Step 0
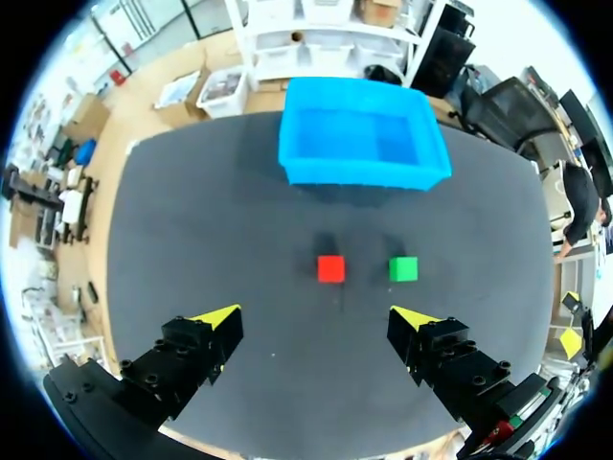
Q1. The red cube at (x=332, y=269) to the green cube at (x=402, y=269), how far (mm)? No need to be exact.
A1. 91

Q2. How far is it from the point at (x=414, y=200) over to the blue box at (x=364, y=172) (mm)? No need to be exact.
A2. 105

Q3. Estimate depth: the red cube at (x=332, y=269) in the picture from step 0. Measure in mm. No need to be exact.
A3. 239

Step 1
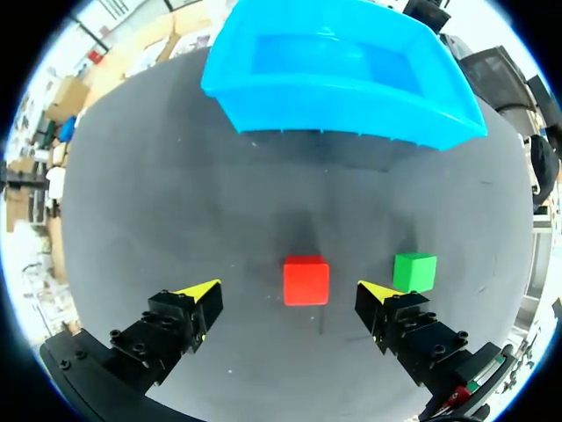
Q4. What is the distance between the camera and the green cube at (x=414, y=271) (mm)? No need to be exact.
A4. 118

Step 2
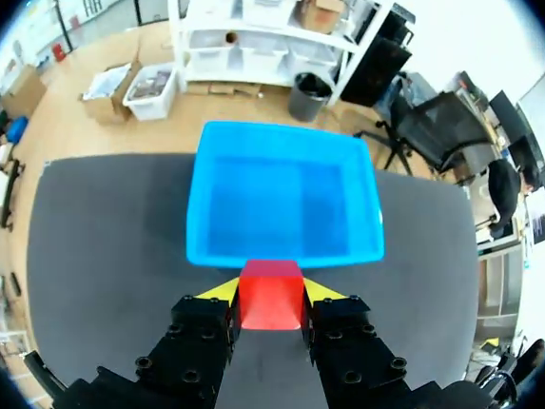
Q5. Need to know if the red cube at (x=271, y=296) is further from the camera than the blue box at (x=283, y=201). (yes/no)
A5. No

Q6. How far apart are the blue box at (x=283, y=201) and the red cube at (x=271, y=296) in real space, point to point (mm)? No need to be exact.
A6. 187

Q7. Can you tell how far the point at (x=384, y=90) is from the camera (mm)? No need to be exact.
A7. 1260

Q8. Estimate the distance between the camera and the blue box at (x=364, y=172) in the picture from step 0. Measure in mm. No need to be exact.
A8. 243

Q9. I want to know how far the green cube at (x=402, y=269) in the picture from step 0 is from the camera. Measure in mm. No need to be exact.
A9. 240

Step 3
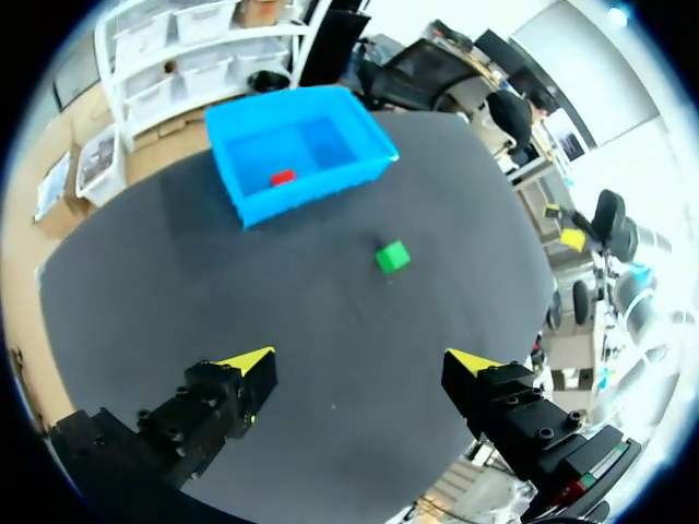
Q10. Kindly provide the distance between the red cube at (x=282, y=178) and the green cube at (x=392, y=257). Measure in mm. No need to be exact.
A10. 175

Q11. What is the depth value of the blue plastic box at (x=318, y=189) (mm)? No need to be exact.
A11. 276

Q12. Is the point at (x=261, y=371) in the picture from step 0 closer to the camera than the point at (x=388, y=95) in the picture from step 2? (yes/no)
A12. Yes

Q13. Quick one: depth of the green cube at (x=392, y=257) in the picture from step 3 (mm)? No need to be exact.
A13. 301

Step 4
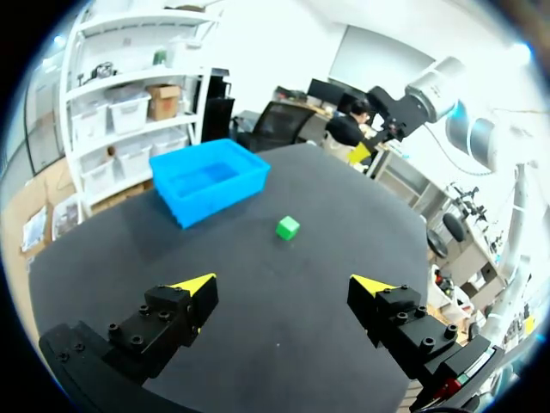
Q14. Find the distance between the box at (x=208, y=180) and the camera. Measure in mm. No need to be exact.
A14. 411

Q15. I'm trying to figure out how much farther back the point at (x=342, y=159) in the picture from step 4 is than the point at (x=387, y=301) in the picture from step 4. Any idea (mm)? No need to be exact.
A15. 1637

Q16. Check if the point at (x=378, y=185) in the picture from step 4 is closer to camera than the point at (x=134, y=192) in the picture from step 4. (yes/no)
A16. Yes

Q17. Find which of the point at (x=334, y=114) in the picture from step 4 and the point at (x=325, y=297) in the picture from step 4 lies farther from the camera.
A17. point at (x=334, y=114) in the picture from step 4

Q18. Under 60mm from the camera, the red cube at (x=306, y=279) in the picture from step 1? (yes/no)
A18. No

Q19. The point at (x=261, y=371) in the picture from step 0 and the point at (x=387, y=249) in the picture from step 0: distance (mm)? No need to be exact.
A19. 255

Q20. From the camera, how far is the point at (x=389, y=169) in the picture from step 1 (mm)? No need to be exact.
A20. 148

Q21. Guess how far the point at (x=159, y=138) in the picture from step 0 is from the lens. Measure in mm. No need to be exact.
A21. 301

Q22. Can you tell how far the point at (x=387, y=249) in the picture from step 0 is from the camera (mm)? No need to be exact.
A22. 273

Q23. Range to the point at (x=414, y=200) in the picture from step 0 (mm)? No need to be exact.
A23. 286

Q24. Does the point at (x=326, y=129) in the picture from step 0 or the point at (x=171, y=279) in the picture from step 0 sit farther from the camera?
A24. point at (x=326, y=129) in the picture from step 0

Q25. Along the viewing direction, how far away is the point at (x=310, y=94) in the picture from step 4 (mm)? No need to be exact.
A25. 2690

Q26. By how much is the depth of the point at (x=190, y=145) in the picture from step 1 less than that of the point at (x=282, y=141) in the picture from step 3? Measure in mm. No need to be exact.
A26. 157

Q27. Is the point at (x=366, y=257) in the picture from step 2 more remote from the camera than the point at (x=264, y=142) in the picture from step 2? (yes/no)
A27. No

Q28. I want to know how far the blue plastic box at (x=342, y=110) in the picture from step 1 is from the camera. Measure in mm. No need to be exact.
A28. 111

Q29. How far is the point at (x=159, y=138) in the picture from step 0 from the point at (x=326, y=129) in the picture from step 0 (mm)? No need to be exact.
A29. 353

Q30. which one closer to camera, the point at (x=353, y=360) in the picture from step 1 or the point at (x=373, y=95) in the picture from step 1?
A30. point at (x=373, y=95) in the picture from step 1

